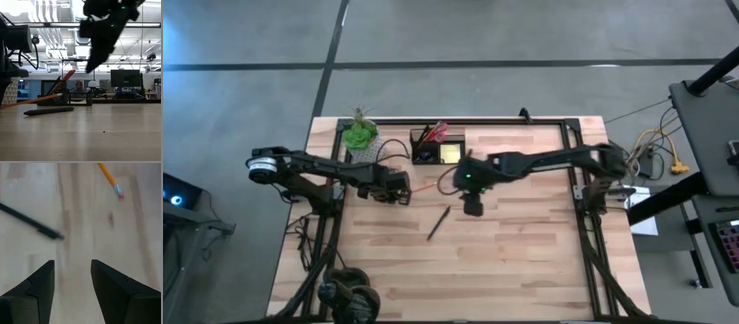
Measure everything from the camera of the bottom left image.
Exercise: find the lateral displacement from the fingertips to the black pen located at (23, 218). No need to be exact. left: 0.07 m
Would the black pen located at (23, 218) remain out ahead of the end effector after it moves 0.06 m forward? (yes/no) yes
